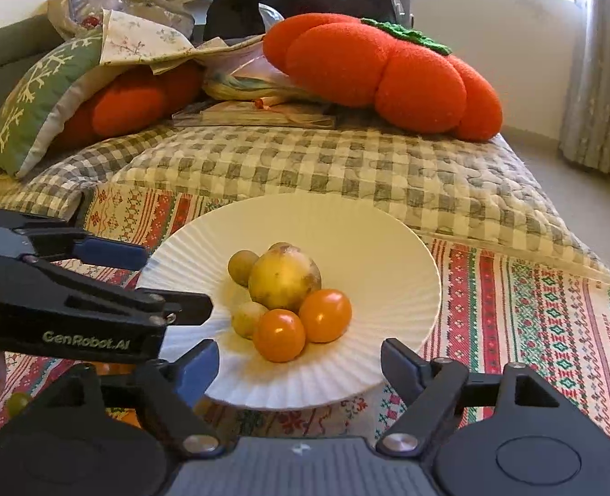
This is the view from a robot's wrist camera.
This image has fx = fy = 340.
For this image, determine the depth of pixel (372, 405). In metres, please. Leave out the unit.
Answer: 0.19
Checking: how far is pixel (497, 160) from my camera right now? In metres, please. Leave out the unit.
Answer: 0.36
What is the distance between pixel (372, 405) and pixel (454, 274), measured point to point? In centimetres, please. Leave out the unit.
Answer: 15
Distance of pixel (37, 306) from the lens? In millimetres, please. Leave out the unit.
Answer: 84
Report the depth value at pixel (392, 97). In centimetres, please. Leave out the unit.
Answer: 36
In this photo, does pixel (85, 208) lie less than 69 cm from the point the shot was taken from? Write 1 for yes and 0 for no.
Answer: 1
